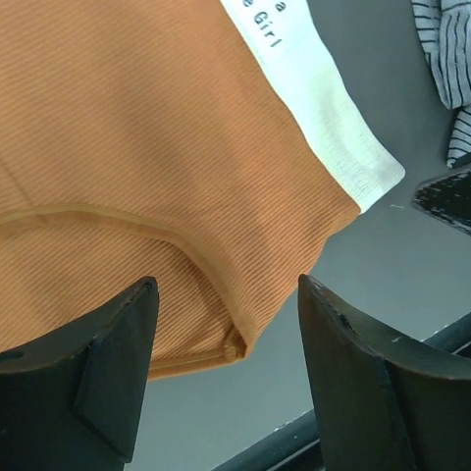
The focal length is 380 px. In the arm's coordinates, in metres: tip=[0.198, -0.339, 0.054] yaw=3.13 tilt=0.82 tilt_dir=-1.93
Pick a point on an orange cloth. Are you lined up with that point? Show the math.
Orange cloth: at (97, 146)
Where the gripper would land, going straight down: (203, 270)
Offset right in the picture ~ -0.045 m
Offset up in the picture ~ 0.056 m
Picture right, in the arm's axes = (cos(yaw), sin(yaw)) = (cos(3.13), sin(3.13)) = (-1.000, 0.012)
Picture up, in the arm's axes = (-sin(yaw), cos(yaw)) = (-0.012, -1.000)
Move = offset right * picture right + offset up * picture up = -0.045 * (-1.000, 0.012) + 0.056 * (-0.012, -1.000) = (0.044, -0.057) m
Target = tip + move = (0.198, -0.339) + (0.044, -0.057) = (0.242, -0.396) m
Distance to move = sqrt(0.044**2 + (-0.057)**2) = 0.072 m
Lined up (within 0.02 m)? 0.072 >= 0.02, so no
